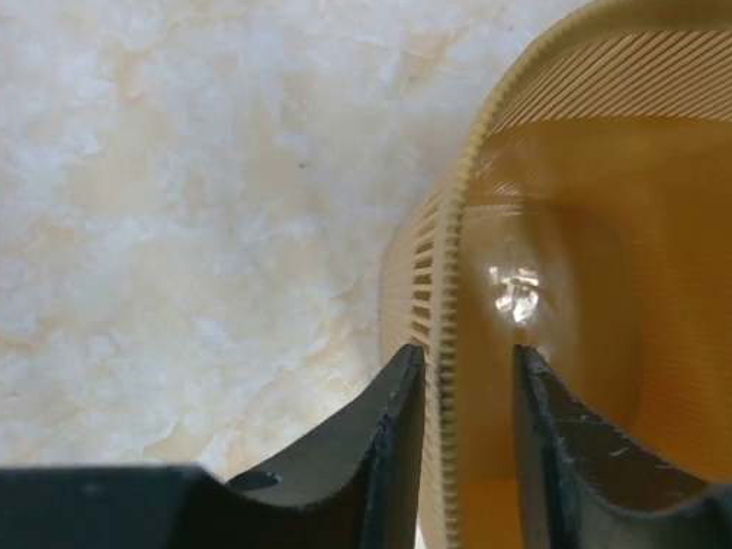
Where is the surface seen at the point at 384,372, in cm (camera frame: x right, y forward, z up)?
(0.4, 12.4, -1.9)

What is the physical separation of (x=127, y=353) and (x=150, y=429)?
0.166 feet

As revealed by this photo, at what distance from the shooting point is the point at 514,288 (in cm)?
40.7

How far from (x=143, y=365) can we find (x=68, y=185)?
12.2cm

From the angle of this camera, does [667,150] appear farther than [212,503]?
Yes

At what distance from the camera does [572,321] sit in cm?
39.6

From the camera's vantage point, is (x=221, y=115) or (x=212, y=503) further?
(x=221, y=115)

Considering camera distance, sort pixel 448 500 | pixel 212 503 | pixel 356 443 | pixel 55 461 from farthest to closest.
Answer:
1. pixel 55 461
2. pixel 448 500
3. pixel 356 443
4. pixel 212 503

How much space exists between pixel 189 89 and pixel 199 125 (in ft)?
0.081

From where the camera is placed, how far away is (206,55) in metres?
0.437

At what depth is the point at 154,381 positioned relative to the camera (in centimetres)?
42.8

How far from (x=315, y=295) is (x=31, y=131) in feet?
0.661

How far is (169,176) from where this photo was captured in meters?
0.433

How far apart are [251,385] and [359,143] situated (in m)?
0.181

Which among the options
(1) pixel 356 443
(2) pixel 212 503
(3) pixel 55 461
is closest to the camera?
(2) pixel 212 503

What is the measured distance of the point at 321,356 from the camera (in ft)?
1.442

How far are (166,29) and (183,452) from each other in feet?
0.906

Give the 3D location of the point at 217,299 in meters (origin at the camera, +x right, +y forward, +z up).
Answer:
(-0.095, 0.434, -0.017)

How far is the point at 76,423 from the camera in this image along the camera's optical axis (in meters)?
0.423

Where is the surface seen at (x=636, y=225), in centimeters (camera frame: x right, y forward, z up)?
(16.1, 35.4, 2.9)

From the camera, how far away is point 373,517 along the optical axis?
77mm

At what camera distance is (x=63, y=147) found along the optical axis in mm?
427
